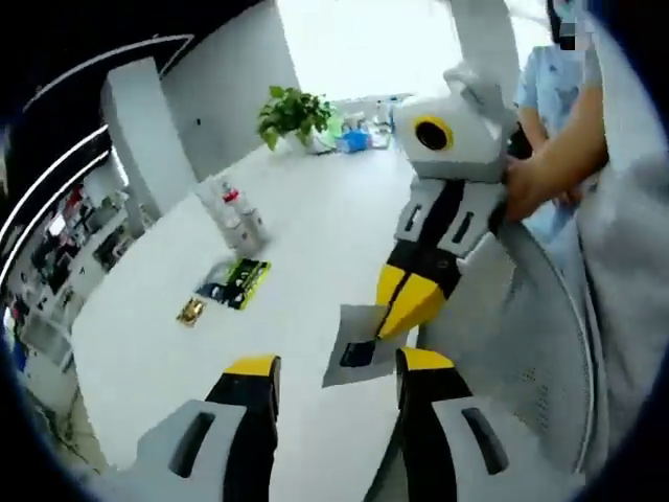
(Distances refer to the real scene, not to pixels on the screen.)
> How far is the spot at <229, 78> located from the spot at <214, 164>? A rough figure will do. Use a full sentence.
Measured in 3D, the distance from the spot at <229, 78> to the spot at <214, 164> is 1.4 m.
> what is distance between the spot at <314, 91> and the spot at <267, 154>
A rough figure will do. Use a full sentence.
distance from the spot at <314, 91> to the spot at <267, 154> is roughly 1.4 m
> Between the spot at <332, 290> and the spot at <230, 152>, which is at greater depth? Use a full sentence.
Between the spot at <332, 290> and the spot at <230, 152>, the object deeper in the scene is the spot at <230, 152>.
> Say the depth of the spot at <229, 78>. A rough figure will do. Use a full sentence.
The range from the camera to the spot at <229, 78> is 1.9 m.
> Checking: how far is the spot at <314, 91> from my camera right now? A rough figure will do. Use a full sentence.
The estimated depth of the spot at <314, 91> from the camera is 2.0 m.
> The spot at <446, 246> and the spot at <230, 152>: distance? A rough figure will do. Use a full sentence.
The vector from the spot at <446, 246> to the spot at <230, 152> has a length of 3.3 m.
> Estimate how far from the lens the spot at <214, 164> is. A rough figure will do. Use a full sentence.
The camera is separated from the spot at <214, 164> by 2.9 m.
